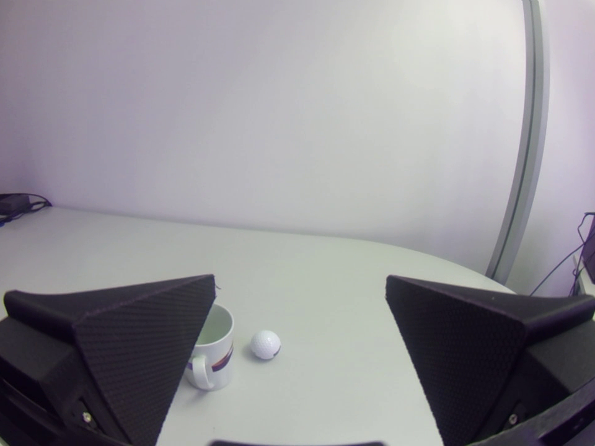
Point (312, 159) lies at roughly 29.2 inches from the camera.
The estimated depth of point (349, 222) from the camera is 32.0 inches.
Along the camera's viewing axis, point (129, 52) is 24.2 inches out.
Point (154, 253) sits 24.7 inches from the camera.
